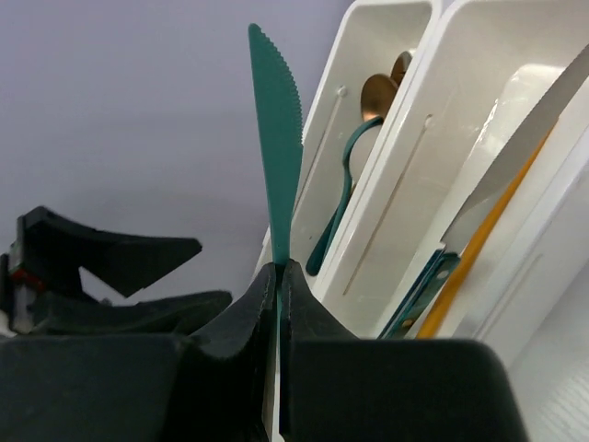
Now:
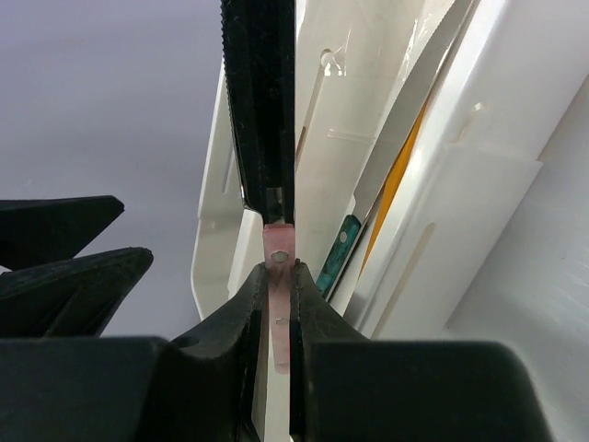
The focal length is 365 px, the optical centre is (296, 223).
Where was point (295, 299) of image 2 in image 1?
on the gripper
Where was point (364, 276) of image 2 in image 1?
[482, 299]
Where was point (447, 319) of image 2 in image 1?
[523, 351]
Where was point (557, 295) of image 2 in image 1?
out of view
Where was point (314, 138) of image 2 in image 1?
[405, 185]
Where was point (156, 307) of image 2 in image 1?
hidden
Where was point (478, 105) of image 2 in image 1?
out of view
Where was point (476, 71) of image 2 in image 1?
out of view
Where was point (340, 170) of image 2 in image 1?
[420, 215]
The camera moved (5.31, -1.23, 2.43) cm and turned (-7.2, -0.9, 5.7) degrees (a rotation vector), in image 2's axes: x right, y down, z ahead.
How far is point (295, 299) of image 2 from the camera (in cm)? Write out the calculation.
Match in image 1: it moves with the camera, so can't triangulate
Depth ≈ 10.1 cm
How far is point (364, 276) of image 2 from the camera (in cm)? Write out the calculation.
Match in image 1: (482, 299)
Lens distortion: small
Without the rotation = (482, 299) rotated by (7.2, 0.9, -5.7) degrees = (491, 234)
Shift in x = 491 − 364 = 127 px
Pixels from centre = 491 − 296 = 195 px
Depth = (focal length × move right − pixels from centre × move ahead) ÷ shift = (365 × 5.31 − 195 × 2.43) ÷ 127 = (1938.15 − 473.85) ÷ 127 = 1464.3 ÷ 127 = 11.5 cm
